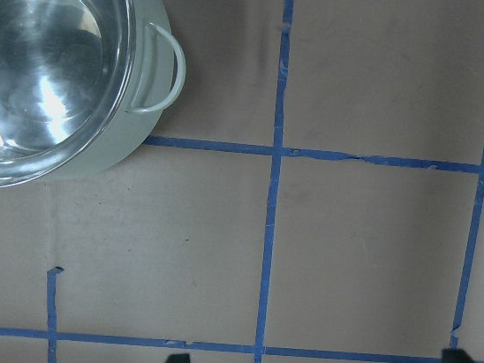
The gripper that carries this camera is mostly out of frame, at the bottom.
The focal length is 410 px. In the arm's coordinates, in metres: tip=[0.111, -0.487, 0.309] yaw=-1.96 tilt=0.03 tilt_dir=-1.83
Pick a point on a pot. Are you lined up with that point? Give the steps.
Pot: pixel (85, 65)
Going straight down, the gripper lands at: (285, 233)
Offset right in the image ≈ -0.189 m
Offset up in the image ≈ 0.177 m
Image right, in the arm's axes = (cos(yaw), sin(yaw)) = (cos(-1.96), sin(-1.96)) = (-0.379, -0.925)
Image up, in the arm's axes = (-sin(yaw), cos(yaw)) = (0.925, -0.379)
Move = offset right × image right + offset up × image up = -0.189 × (-0.379, -0.925) + 0.177 × (0.925, -0.379) = (0.235, 0.108) m
Target = tip + move = (0.111, -0.487) + (0.235, 0.108) = (0.346, -0.379) m
Distance to move = √(0.235² + 0.108²) = 0.259 m
Lined up (within 0.02 m)? 0.259 ≥ 0.02, so no
